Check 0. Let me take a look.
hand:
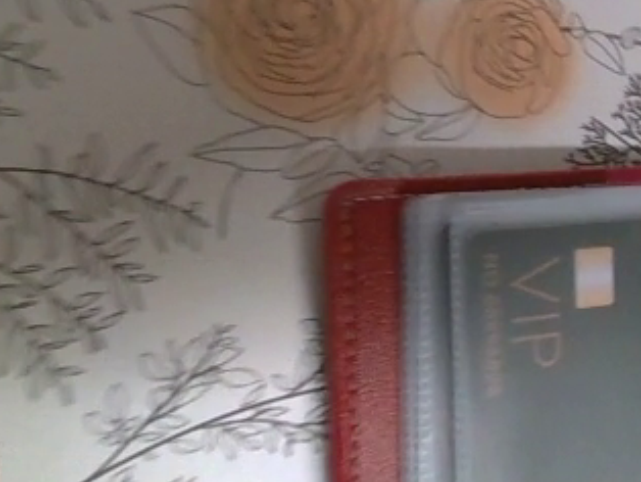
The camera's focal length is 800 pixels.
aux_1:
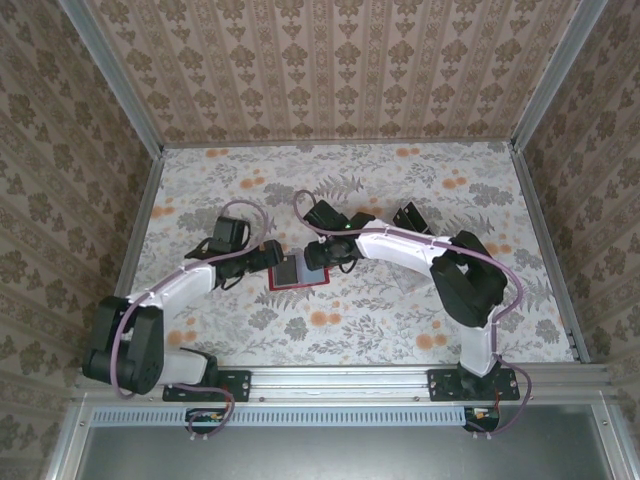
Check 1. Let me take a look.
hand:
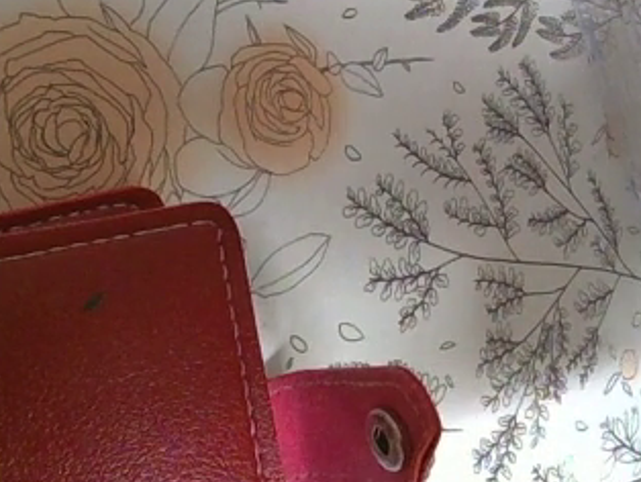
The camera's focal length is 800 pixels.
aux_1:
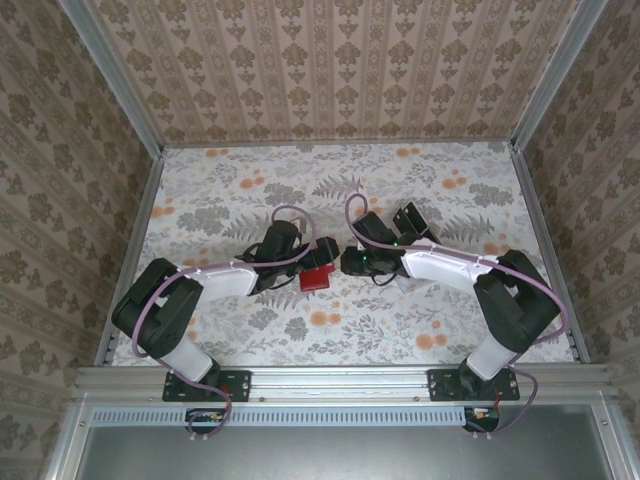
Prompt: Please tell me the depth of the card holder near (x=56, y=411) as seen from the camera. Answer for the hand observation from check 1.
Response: 0.107 meters

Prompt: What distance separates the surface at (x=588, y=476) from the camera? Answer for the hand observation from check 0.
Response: 0.158 meters

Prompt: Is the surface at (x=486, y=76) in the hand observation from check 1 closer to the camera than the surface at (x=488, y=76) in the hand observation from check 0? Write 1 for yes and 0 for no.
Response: 0

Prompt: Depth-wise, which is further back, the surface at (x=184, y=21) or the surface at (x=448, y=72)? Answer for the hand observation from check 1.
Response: The surface at (x=448, y=72)

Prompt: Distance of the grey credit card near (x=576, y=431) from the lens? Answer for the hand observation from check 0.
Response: 0.157 meters

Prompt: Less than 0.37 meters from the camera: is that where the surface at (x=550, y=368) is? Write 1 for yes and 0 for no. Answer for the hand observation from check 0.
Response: 1

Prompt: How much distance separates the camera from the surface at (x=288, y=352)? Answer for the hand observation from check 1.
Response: 0.157 meters

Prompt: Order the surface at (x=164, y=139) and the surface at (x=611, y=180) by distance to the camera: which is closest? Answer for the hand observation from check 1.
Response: The surface at (x=164, y=139)

